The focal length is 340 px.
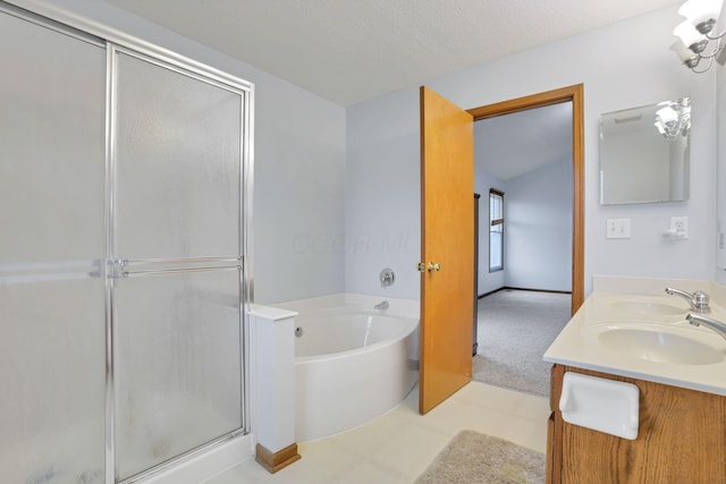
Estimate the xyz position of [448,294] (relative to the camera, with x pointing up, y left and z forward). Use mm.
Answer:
(-373, -612, 2434)

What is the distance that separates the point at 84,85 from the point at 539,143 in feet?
20.2

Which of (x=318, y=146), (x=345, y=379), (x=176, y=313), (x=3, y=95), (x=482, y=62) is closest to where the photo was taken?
(x=3, y=95)

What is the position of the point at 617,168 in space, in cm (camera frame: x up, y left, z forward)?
(43, -149, 200)

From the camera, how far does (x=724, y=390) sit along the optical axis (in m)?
0.68

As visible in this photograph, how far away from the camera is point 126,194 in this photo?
4.67ft

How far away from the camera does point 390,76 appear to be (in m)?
2.73

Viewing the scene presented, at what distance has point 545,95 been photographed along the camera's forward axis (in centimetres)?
228

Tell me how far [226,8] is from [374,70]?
3.70 feet

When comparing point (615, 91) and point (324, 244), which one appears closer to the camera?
point (615, 91)

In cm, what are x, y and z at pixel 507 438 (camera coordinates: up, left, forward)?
(-110, -81, 191)

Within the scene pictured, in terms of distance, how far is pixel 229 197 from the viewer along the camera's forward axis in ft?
5.78

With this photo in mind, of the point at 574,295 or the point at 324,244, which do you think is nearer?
the point at 574,295

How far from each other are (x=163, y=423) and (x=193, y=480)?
305 millimetres

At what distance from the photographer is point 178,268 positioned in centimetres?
158

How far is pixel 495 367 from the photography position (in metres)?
2.96

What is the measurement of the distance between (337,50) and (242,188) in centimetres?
125

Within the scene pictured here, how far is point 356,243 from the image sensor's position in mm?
3287

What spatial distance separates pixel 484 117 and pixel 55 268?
272 centimetres

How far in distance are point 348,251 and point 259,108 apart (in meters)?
1.49

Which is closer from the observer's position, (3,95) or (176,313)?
(3,95)

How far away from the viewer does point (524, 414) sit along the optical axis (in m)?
2.17

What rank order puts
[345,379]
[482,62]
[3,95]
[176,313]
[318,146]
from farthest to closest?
1. [318,146]
2. [482,62]
3. [345,379]
4. [176,313]
5. [3,95]
